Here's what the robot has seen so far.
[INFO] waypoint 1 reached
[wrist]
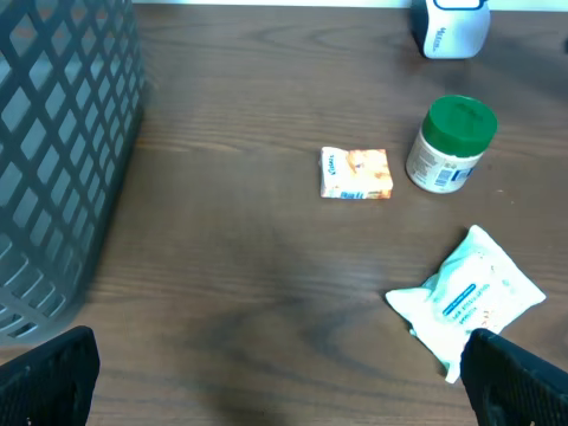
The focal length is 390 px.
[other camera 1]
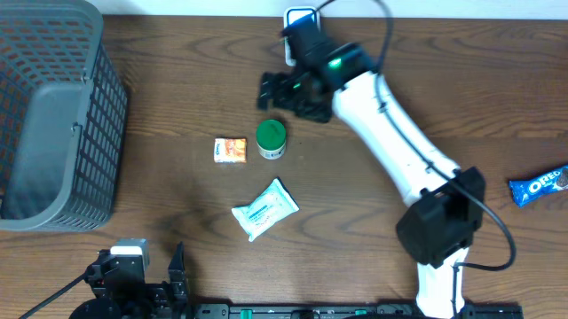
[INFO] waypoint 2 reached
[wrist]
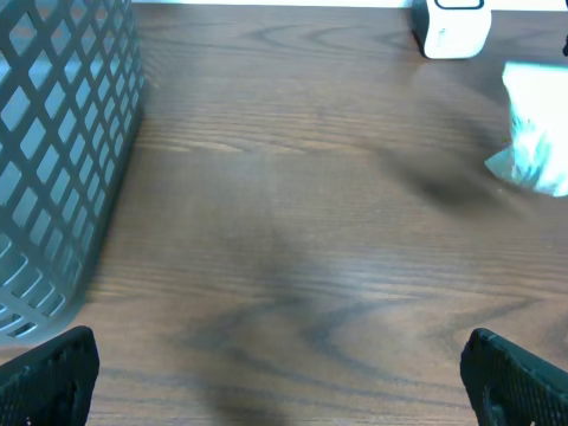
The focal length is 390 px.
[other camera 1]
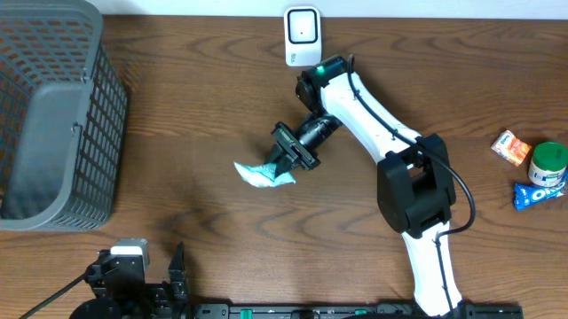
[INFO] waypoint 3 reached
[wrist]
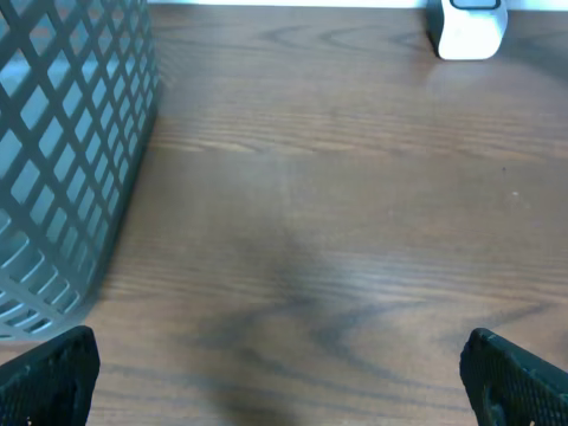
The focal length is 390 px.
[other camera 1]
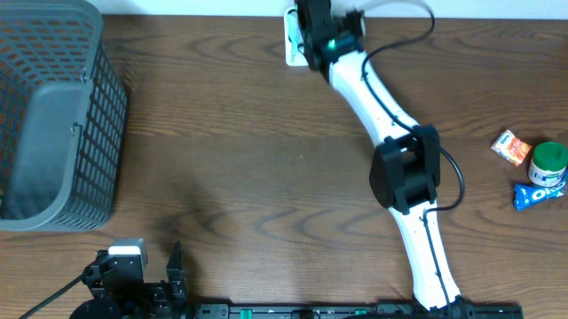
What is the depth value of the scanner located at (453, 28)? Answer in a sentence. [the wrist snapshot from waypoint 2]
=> I'd estimate 52.8 cm.
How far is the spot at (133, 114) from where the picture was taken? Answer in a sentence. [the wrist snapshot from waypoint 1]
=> It's 42.3 cm away.
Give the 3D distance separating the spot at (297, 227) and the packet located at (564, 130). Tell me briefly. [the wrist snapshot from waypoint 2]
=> Looks like 24.0 cm.
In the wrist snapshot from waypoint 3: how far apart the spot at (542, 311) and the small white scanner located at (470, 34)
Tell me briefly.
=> 38.2 cm
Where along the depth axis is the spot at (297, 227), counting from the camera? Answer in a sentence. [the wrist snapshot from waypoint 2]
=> I'd say 39.2 cm.
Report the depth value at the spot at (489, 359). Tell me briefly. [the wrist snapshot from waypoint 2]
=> 8.4 cm or so.
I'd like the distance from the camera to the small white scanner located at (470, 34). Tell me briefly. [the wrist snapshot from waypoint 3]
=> 53.0 cm from the camera.
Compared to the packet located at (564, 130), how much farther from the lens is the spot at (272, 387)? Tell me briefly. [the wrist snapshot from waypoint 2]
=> Around 10.4 cm, I think.
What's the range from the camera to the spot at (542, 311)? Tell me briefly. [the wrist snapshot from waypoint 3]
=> About 34.6 cm.
